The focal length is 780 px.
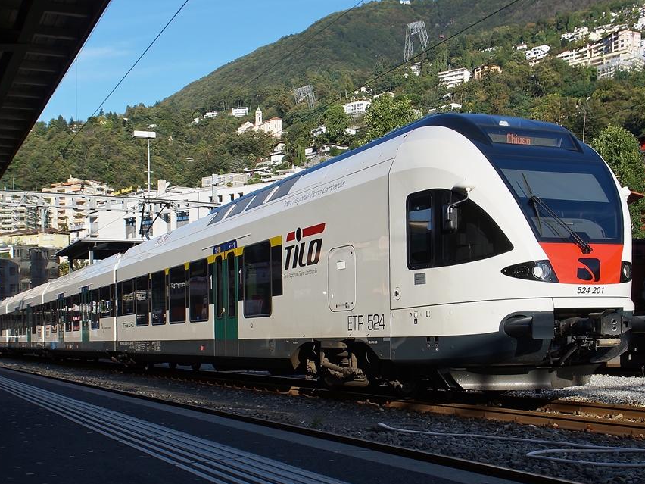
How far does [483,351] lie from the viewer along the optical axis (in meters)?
8.79

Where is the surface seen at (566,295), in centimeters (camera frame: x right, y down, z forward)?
(277, 61, 881)

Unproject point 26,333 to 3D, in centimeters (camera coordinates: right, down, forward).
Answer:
(-1363, 422, 3651)

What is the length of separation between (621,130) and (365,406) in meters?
51.8

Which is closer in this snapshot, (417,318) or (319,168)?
(417,318)

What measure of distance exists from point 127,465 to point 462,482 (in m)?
2.91

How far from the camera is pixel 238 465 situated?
655cm

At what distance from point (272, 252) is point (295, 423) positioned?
4109mm

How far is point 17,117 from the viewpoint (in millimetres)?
14204

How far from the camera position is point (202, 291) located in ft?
51.9

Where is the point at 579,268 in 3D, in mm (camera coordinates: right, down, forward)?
(2959, 305, 8939)

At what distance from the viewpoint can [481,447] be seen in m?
7.35

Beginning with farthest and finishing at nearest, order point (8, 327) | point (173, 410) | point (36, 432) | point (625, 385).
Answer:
point (8, 327) → point (625, 385) → point (173, 410) → point (36, 432)

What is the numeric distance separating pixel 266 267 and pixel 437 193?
15.4ft

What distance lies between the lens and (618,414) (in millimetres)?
9169

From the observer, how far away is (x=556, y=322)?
8.82 m

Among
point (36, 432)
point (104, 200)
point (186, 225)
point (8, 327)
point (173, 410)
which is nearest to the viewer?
point (36, 432)

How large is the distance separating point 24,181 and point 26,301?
46638mm

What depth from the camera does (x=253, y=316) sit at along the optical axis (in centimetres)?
1356

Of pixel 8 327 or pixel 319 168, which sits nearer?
pixel 319 168

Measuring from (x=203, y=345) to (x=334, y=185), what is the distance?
5.79 m

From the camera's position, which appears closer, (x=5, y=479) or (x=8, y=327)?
(x=5, y=479)

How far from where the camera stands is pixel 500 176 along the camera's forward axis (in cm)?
900
